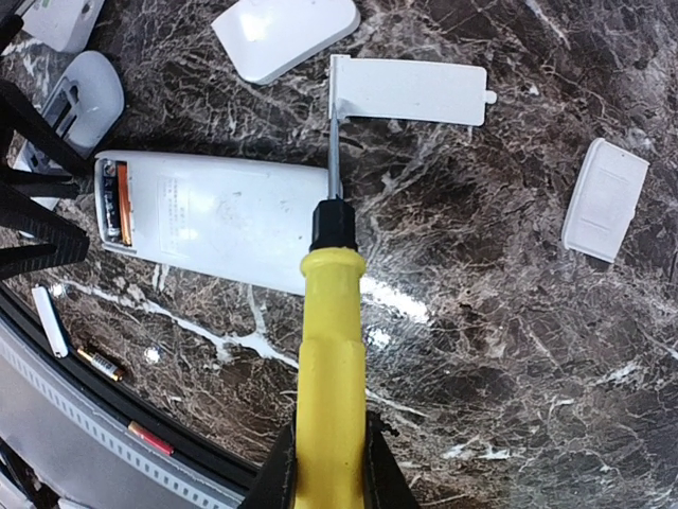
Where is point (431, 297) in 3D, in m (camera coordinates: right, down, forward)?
(0.047, 0.019, 0.159)

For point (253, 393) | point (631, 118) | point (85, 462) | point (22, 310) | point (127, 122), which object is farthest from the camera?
point (85, 462)

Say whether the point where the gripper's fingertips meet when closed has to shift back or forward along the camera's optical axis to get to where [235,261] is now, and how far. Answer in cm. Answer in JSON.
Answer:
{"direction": "forward", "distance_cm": 6.1}

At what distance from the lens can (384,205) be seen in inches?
5.88

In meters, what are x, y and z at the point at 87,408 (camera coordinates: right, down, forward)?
(-0.227, 0.144, 0.268)

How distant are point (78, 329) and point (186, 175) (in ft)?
0.600

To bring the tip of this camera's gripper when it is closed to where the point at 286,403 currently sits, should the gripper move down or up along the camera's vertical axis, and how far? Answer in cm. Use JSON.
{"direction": "down", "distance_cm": 3.6}

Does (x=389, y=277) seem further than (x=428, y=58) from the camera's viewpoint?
Yes

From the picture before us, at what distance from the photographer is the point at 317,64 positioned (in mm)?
134

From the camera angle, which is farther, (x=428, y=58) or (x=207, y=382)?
(x=207, y=382)

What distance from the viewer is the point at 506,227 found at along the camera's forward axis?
0.461 feet

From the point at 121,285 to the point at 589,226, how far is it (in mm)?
254

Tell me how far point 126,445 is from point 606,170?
40.4cm

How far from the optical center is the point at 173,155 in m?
0.145

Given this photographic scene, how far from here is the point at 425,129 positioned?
0.135 meters

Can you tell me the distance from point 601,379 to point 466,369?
3.25 inches

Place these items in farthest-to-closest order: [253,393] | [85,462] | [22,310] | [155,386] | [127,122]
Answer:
[85,462] > [22,310] > [155,386] > [253,393] > [127,122]

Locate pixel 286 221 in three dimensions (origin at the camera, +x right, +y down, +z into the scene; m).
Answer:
(-0.017, -0.013, 0.142)

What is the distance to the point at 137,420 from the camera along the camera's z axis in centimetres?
25.3

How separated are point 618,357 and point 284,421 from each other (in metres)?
0.199

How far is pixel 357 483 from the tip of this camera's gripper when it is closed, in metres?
0.023

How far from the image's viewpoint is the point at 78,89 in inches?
5.47

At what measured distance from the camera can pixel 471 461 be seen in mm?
191

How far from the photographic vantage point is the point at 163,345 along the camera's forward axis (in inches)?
8.25

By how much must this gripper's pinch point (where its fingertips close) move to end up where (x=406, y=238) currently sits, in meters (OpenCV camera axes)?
(0.033, -0.059, 0.059)

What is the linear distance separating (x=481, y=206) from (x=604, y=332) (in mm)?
97

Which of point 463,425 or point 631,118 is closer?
point 631,118
